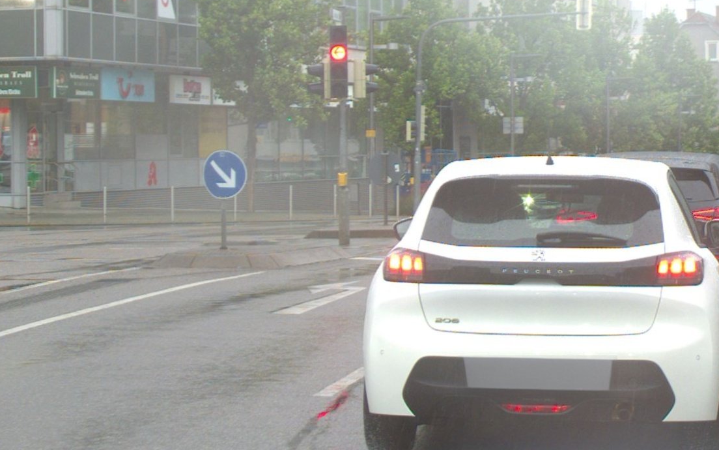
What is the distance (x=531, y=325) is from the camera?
32.5 ft

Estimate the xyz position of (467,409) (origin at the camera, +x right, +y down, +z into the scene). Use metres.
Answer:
(0.48, 0.81, 9.87)

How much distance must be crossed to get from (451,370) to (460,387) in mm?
101

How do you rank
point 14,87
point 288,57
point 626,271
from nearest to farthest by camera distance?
point 626,271
point 14,87
point 288,57

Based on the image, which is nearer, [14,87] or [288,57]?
[14,87]

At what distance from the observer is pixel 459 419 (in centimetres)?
993

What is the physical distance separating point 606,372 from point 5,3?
56104mm

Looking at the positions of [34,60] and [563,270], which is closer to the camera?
[563,270]

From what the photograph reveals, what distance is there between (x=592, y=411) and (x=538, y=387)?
0.26m

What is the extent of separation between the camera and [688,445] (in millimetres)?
9841

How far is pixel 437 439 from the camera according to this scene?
33.0 ft

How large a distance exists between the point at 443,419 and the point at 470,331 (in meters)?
0.40

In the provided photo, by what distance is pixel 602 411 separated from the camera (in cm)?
974

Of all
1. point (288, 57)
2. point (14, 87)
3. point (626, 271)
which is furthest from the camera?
point (288, 57)

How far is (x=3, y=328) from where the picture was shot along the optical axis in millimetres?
17150

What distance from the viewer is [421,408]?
9.95 m

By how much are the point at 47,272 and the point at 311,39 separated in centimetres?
4463

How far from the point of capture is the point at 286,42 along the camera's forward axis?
68811 millimetres

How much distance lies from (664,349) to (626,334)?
7.0 inches

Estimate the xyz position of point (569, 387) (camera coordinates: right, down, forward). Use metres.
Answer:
(0.92, 0.71, 9.81)

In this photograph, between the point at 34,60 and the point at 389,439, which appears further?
the point at 34,60

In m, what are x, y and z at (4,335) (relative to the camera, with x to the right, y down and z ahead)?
(-2.67, 0.83, 16.86)

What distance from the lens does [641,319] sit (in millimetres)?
9874
